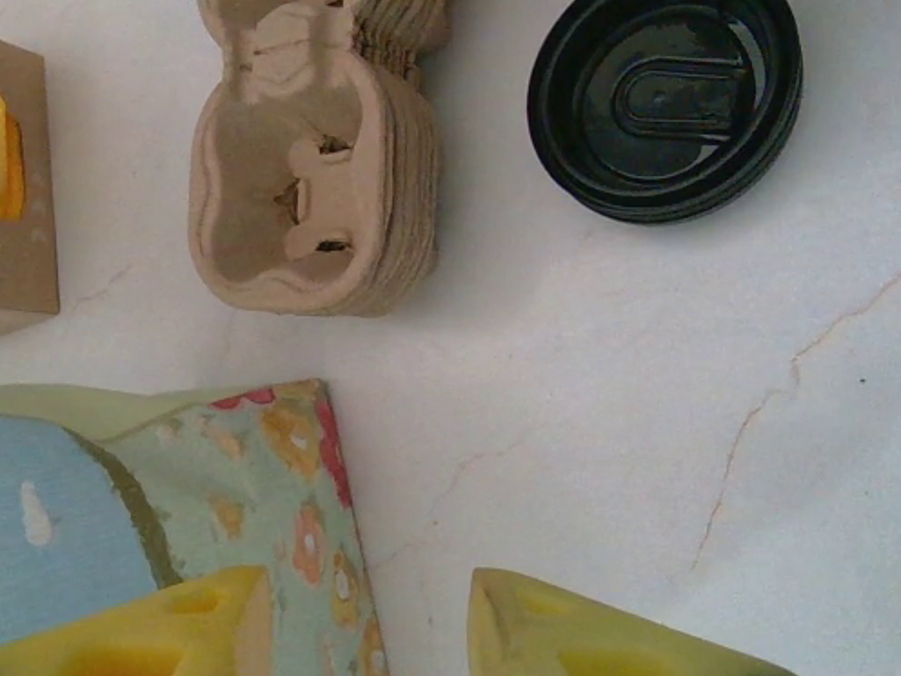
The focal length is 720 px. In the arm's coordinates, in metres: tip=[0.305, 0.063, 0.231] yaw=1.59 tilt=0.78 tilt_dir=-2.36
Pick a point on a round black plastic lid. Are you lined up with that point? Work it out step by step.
Round black plastic lid: at (667, 77)
Where the gripper would land, going straight down: (688, 468)
Offset right in the picture ≈ 0.002 m
Offset up in the picture ≈ 0.144 m
Picture right, in the arm's axes = (cos(yaw), sin(yaw)) = (cos(1.59), sin(1.59)) = (-0.019, 1.000)
Picture up, in the arm's axes = (-sin(yaw), cos(yaw)) = (-1.000, -0.019)
Move = offset right × picture right + offset up × picture up = 0.002 × (-0.019, 1.000) + 0.144 × (-1.000, -0.019) = (-0.144, -0.001) m
Target = tip + move = (0.305, 0.063) + (-0.144, -0.001) = (0.161, 0.062) m
Distance to move = √((-0.144)² + (-0.001)²) = 0.144 m
Lined up (within 0.02 m)? 0.144 ≥ 0.02, so no
